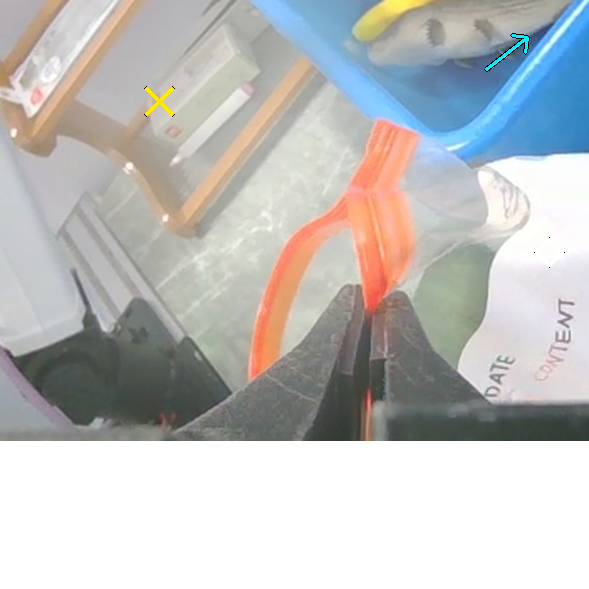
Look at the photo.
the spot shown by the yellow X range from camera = 71 cm.
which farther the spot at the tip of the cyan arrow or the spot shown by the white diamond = The spot at the tip of the cyan arrow.
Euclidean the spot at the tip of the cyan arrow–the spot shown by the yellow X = 36 cm.
